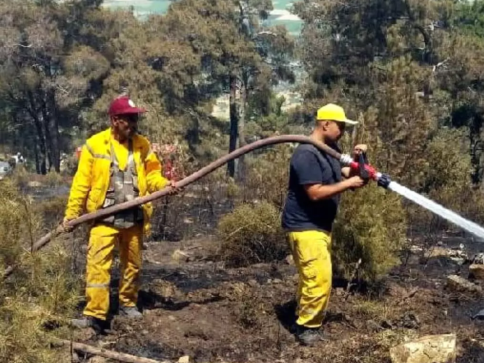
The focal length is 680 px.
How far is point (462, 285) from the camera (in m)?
6.645
